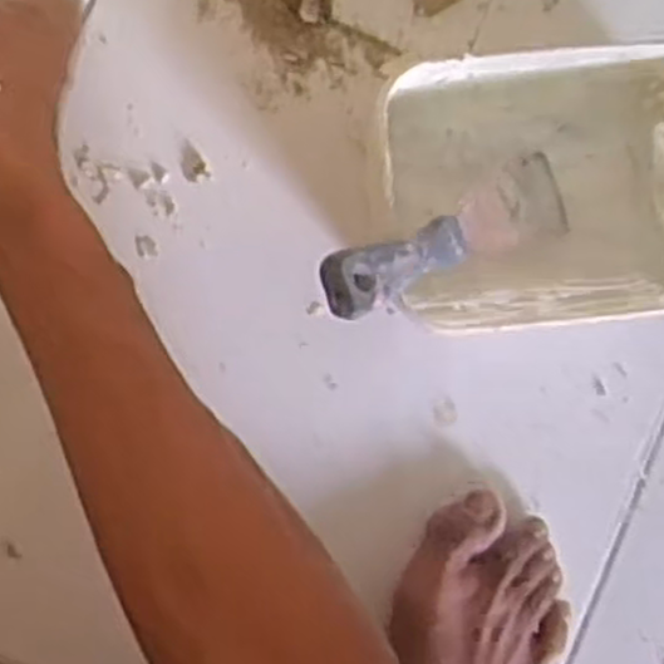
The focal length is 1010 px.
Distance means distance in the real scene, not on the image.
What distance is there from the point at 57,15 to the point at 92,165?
0.576ft

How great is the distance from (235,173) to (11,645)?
0.29 meters

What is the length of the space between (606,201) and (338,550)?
0.25m

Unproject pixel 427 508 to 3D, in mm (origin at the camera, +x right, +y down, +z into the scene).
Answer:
(53, 99, 584)

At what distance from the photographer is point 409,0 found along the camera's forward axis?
573mm

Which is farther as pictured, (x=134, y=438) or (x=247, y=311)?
(x=247, y=311)

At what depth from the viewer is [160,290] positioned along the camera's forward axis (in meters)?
0.56

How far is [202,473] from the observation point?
0.36 meters

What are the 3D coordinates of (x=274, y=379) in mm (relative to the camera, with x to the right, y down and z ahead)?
(-33, 26, 568)

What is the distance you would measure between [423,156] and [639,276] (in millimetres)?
143

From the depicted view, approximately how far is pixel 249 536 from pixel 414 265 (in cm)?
16.7

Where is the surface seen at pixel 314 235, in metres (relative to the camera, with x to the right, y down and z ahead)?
(-0.010, -0.056, 0.571)

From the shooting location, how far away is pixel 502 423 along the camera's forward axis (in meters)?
0.59

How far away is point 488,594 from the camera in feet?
1.85

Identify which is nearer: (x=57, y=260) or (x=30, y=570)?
(x=57, y=260)

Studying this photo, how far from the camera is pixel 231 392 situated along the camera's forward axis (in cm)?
56.4

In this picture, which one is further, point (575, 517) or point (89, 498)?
point (575, 517)

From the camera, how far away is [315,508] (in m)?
0.57

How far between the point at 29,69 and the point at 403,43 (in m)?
0.26

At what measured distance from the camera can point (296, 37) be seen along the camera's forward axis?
1.851 ft

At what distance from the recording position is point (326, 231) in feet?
1.88
